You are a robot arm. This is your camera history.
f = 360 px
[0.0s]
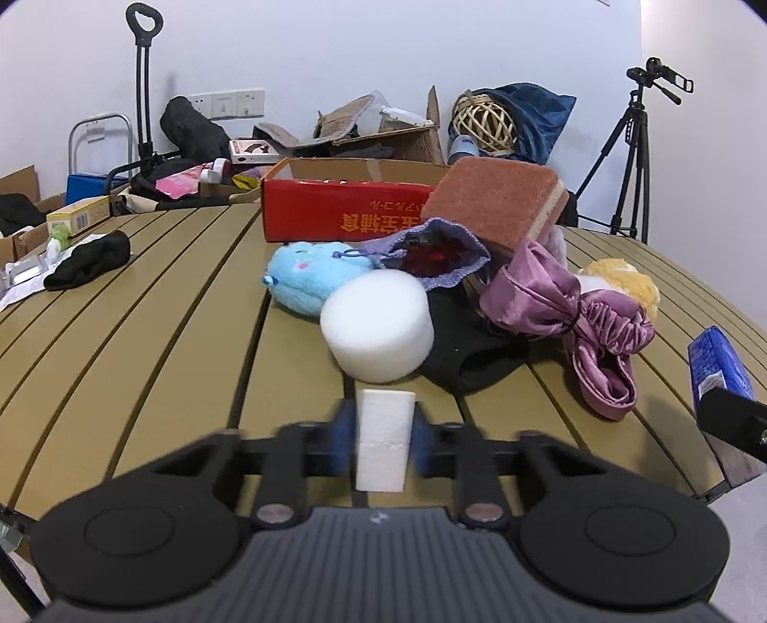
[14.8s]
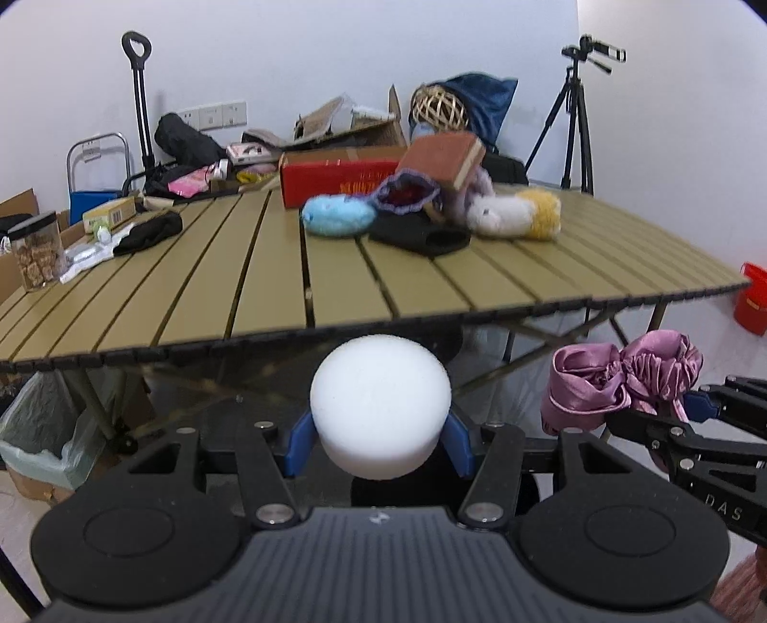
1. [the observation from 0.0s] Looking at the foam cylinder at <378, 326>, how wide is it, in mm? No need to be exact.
roughly 57 mm
